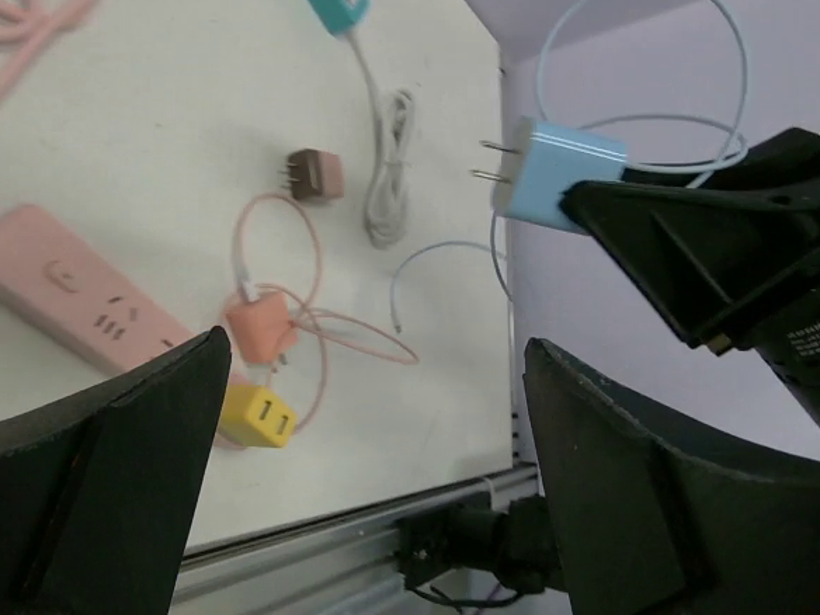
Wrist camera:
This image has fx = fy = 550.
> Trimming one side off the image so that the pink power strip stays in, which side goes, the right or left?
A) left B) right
B
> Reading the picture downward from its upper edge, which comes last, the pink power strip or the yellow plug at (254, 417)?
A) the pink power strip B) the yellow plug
B
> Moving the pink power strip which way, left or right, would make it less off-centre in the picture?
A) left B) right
B
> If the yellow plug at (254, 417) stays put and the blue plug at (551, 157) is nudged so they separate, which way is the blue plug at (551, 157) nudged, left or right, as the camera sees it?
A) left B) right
B
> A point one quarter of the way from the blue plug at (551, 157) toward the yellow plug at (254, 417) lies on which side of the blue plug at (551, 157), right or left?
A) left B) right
A
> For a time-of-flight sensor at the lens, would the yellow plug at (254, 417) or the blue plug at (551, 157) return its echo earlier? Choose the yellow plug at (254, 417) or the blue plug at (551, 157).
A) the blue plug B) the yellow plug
A
